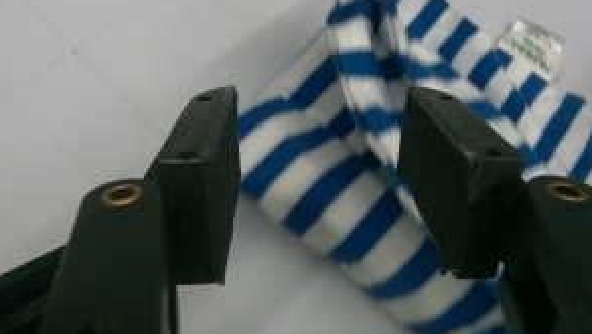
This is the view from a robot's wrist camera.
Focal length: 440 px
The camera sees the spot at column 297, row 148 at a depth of 163 millimeters.
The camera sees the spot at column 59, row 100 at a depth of 172 millimeters.
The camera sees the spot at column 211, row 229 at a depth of 82 millimeters.
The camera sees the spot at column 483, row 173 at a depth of 77 millimeters.
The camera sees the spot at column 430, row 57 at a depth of 183 millimeters.
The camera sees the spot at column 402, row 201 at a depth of 156 millimeters.
